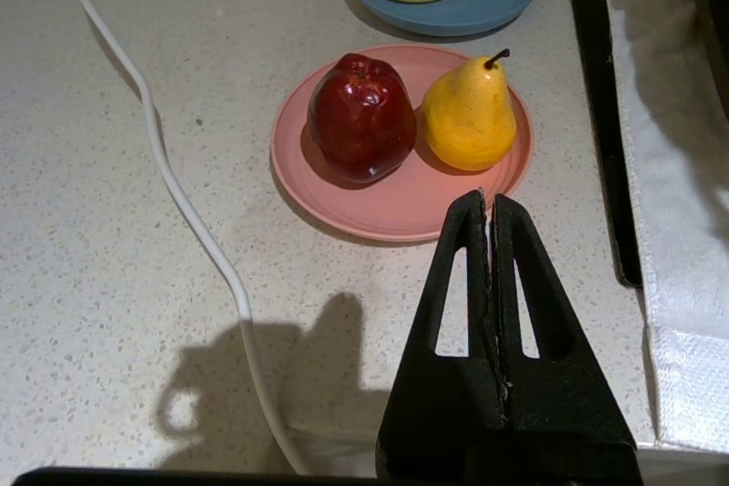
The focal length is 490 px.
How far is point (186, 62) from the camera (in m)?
0.409
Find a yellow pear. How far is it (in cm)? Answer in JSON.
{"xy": [467, 108], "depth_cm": 31.3}
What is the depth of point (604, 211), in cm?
34.1
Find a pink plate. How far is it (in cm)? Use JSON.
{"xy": [391, 209], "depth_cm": 33.4}
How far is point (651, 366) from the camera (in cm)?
28.5
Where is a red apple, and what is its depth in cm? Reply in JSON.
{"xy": [361, 121], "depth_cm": 29.0}
